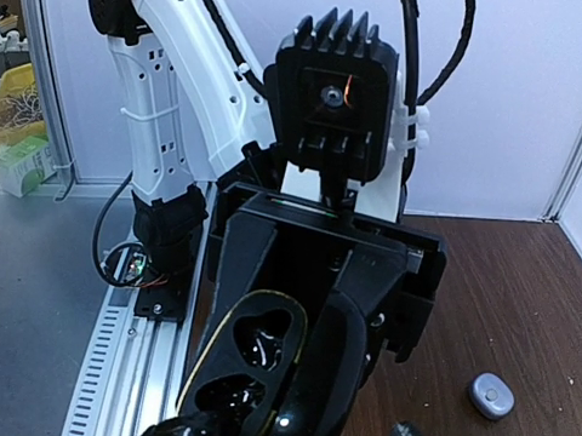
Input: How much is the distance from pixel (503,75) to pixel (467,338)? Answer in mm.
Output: 443mm.
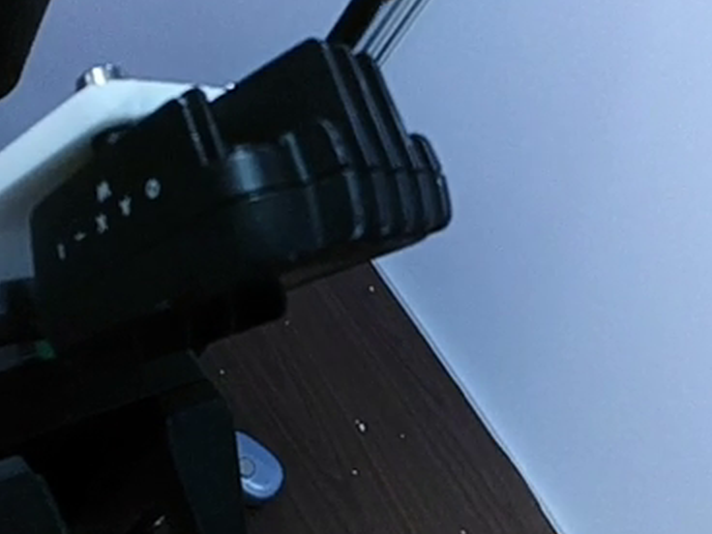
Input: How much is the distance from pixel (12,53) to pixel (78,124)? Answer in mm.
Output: 79mm.
